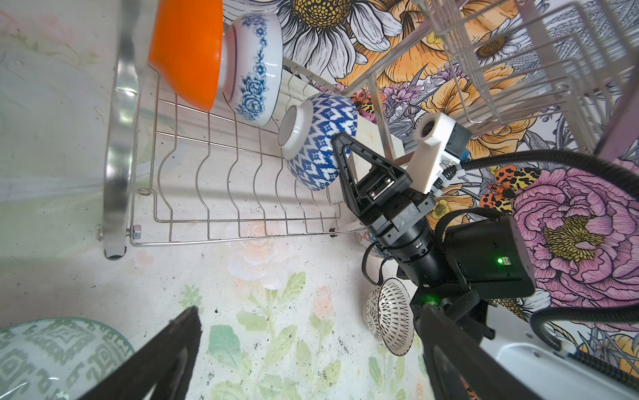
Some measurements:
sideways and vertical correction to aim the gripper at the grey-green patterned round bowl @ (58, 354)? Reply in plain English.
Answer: Correction is 19.0 centimetres to the left and 9.1 centimetres down.
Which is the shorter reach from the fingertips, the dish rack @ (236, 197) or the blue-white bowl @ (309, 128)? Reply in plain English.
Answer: The blue-white bowl is the nearer one.
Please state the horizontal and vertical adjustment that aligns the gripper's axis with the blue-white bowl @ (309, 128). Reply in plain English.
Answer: In gripper coordinates, pointing the fingers straight at the blue-white bowl @ (309, 128) calls for a shift of 0.1 centimetres to the right and 3.8 centimetres up.
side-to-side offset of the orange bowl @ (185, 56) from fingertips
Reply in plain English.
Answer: My estimate is 11.0 centimetres to the left.
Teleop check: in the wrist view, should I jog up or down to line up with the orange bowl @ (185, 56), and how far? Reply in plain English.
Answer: I'd say 10.0 centimetres up.
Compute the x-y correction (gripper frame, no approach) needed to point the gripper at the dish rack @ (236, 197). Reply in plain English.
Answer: To line the gripper up with the dish rack @ (236, 197) in its own frame, it should move 10.2 centimetres to the left and 5.9 centimetres down.
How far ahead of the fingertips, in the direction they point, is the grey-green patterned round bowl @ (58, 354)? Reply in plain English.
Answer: I'd say 4.1 centimetres.
